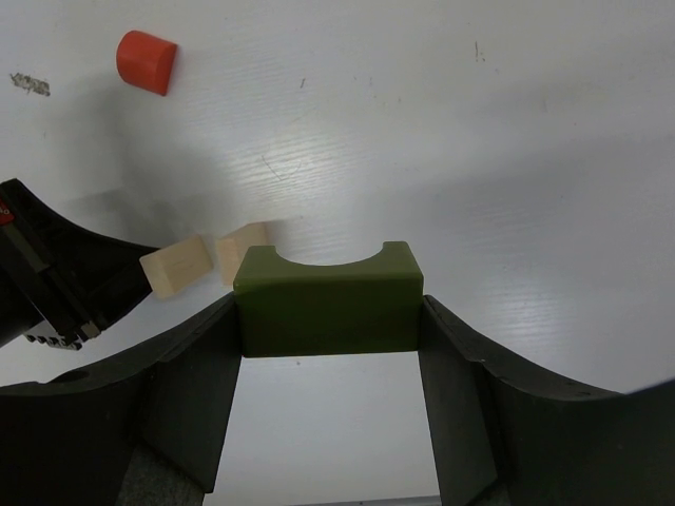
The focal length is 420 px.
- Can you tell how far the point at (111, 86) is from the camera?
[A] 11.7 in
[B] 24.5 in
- A
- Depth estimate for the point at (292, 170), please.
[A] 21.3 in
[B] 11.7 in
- B
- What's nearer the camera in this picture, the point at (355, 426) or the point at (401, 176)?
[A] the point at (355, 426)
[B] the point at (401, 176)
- B
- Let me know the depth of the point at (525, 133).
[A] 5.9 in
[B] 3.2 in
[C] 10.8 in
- C
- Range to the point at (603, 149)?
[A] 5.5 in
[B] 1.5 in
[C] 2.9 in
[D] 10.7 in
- D
